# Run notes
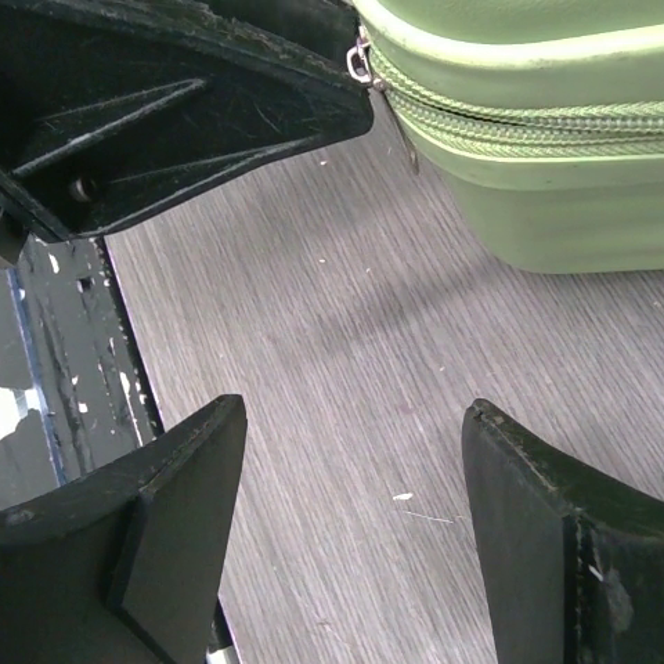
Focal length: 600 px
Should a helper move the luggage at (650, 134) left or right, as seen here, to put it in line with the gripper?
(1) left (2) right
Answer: (1)
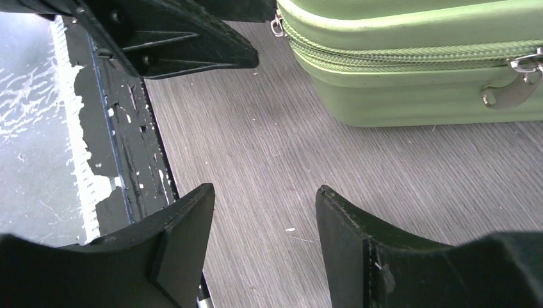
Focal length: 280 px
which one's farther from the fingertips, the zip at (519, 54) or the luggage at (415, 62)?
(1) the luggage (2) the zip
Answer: (2)
